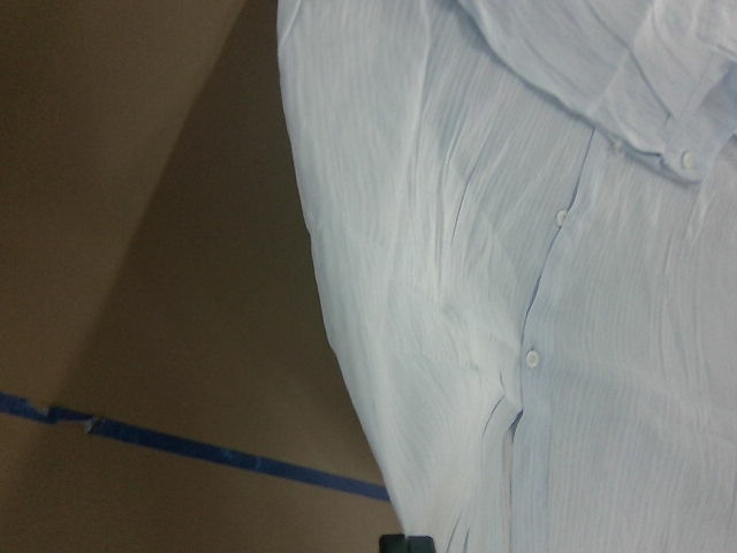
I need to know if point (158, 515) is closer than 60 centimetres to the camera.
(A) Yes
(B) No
(A) Yes
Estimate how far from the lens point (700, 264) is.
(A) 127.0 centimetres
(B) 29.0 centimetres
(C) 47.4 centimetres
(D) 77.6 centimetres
(C) 47.4 centimetres
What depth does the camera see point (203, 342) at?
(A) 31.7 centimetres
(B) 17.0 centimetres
(A) 31.7 centimetres
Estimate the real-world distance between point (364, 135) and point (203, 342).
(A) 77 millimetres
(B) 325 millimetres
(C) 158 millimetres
(C) 158 millimetres
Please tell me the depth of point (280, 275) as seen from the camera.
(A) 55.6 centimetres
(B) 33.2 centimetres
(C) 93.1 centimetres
(B) 33.2 centimetres
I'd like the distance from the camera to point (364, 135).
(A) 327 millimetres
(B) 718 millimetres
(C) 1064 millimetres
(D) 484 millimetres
(A) 327 millimetres
